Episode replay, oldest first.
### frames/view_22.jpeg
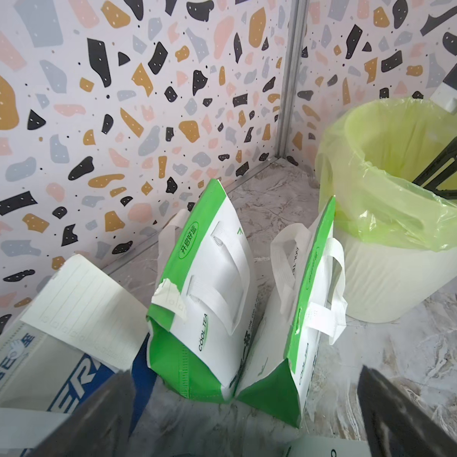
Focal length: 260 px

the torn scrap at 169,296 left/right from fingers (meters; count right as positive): -0.071
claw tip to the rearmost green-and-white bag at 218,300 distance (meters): 0.236
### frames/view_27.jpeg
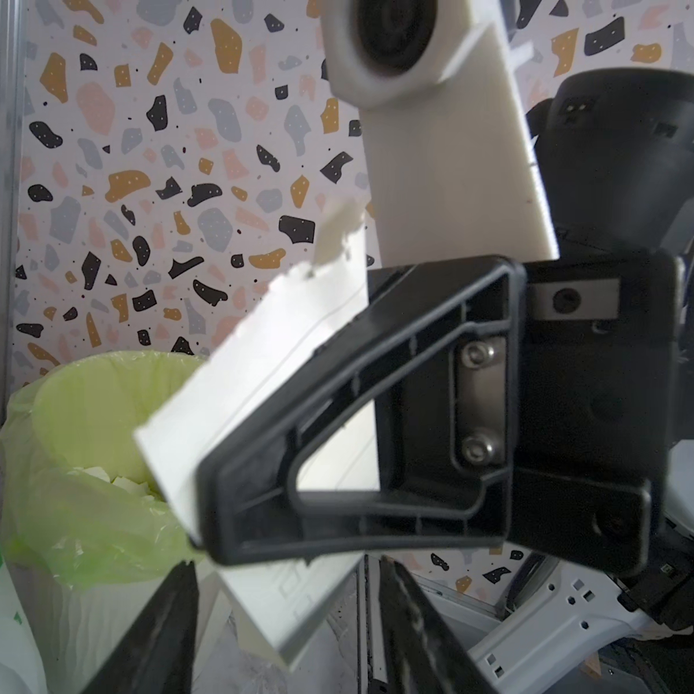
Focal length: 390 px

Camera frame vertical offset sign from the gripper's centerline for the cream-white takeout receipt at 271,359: up
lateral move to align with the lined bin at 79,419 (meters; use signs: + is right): -0.237
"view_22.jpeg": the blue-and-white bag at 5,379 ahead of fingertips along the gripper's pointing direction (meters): 0.074
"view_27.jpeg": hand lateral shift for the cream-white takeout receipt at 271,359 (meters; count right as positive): -0.003
